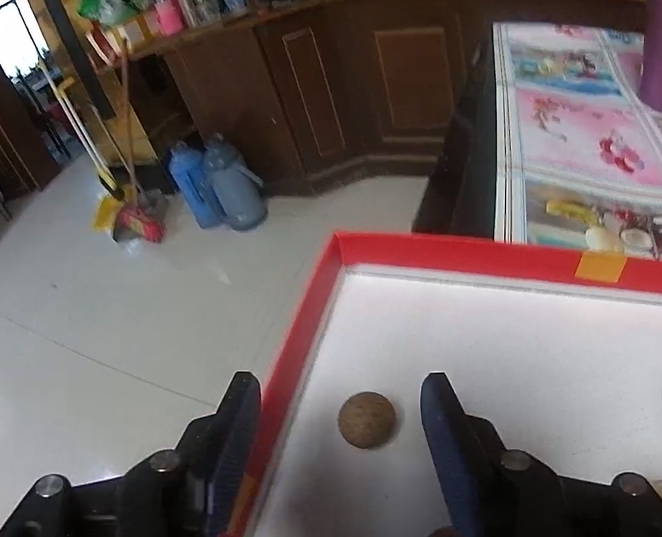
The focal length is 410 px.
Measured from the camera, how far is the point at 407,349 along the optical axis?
186mm

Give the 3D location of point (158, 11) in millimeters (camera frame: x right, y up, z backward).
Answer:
(-664, 988, -1258)

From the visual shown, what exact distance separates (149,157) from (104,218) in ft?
1.453

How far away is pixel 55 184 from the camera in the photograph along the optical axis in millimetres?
2744

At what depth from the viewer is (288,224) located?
1566mm

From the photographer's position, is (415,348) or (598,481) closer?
(598,481)

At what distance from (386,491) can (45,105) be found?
402.1 centimetres

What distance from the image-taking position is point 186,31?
127.6 centimetres

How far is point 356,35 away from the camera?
1.200 m

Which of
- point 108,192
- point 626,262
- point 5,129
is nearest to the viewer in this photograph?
point 626,262

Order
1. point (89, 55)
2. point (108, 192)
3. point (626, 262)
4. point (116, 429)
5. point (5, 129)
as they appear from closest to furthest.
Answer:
point (626, 262) < point (116, 429) < point (89, 55) < point (108, 192) < point (5, 129)

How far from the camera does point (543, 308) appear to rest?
0.602 ft

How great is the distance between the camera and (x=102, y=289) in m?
1.605

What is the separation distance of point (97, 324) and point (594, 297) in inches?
66.30

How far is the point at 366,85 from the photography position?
1342 millimetres

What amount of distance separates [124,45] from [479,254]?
1686 millimetres

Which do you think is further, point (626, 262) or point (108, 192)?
point (108, 192)

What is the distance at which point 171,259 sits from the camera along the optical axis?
5.289ft

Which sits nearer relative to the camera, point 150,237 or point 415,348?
point 415,348

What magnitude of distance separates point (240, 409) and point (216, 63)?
1427 millimetres

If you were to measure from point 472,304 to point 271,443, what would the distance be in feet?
0.377

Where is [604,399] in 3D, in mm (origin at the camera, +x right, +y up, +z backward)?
(120, -57, -145)

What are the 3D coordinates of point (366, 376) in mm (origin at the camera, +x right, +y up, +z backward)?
(16, -49, -181)
